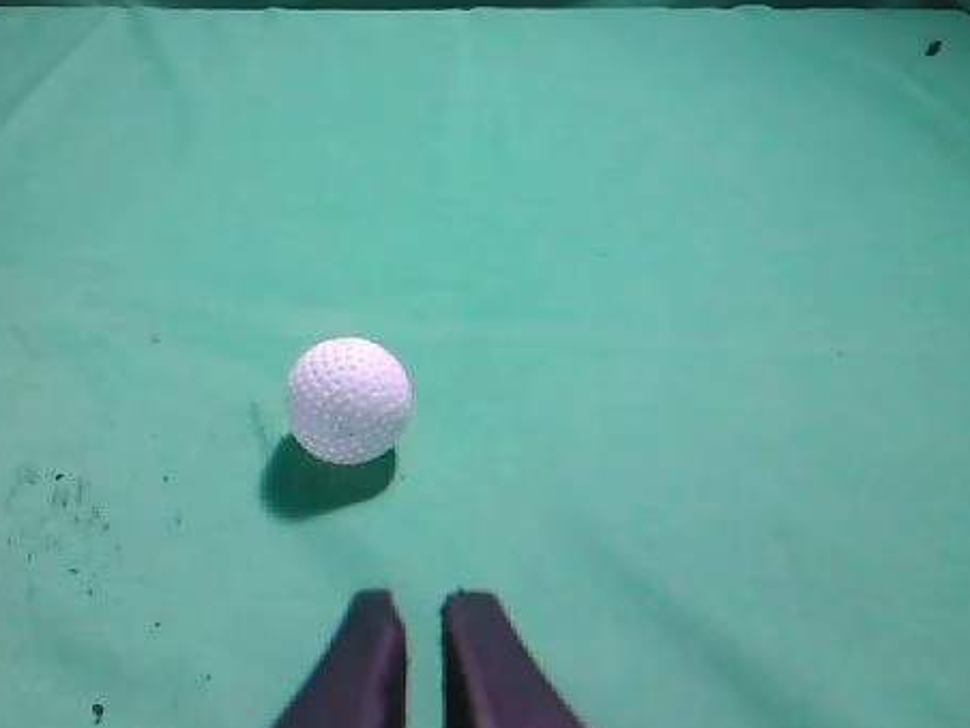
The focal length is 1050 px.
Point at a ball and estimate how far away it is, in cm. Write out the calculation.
Location: (350, 402)
Edges: (349, 338), (349, 467)
Size in pixels = 467 - 338 = 129 px
Physical size: about 4.1 cm
Distance = focal length * physical size / size in pixels = 1050 * 4.1 / 129 = 33.4 cm
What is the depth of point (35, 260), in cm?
45.3
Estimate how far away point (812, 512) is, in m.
0.319
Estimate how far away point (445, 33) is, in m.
0.654
